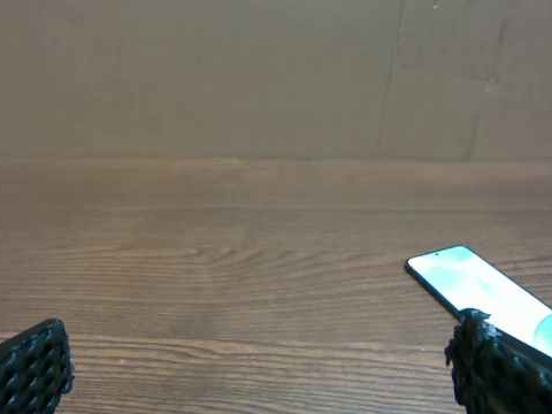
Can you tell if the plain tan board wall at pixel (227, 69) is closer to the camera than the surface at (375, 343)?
no
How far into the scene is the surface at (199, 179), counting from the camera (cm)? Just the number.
55.2
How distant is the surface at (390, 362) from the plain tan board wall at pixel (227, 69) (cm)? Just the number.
45.5
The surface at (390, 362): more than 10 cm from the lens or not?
yes
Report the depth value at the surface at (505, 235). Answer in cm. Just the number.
43.8
